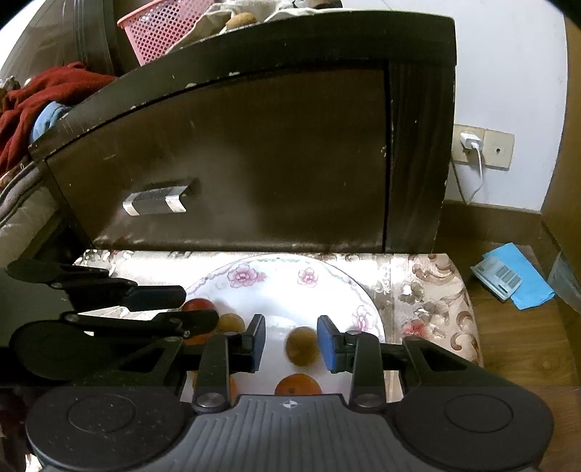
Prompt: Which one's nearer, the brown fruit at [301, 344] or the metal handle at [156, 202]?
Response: The brown fruit.

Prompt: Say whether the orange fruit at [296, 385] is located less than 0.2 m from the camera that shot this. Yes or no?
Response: Yes.

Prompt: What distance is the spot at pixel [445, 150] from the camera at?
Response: 16.1 cm.

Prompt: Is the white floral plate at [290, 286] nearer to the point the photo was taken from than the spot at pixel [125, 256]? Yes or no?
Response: Yes.

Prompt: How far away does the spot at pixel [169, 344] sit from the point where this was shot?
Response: 8.2 cm.

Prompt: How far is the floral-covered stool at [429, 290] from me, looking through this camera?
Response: 21.1 cm.

